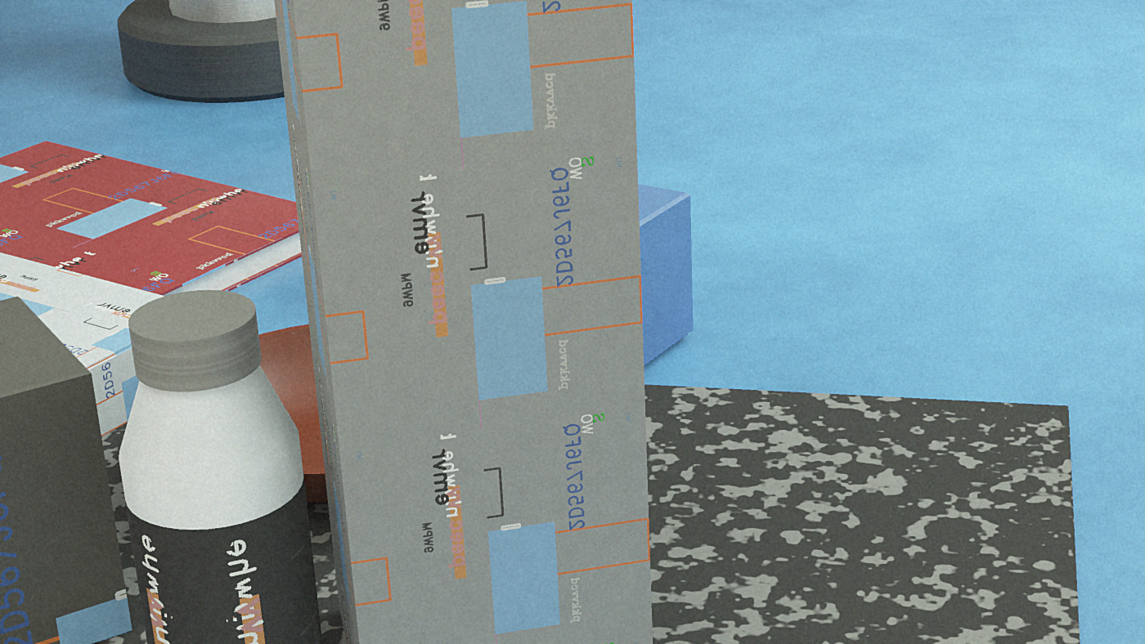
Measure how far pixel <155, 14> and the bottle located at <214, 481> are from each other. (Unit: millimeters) Just about 616 millimeters.
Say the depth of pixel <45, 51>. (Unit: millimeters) Approximately 1109 millimeters.
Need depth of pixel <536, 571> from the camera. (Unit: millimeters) Depth: 487 millimeters.
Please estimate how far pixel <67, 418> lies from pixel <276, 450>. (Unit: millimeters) Close to 78 millimeters.
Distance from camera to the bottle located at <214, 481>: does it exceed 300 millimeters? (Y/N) Y
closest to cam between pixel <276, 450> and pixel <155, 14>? Pixel <276, 450> is in front.
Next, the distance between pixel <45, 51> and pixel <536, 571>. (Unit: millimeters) ~716 millimeters
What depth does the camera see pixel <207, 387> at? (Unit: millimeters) The camera is 464 millimeters from pixel <207, 387>.
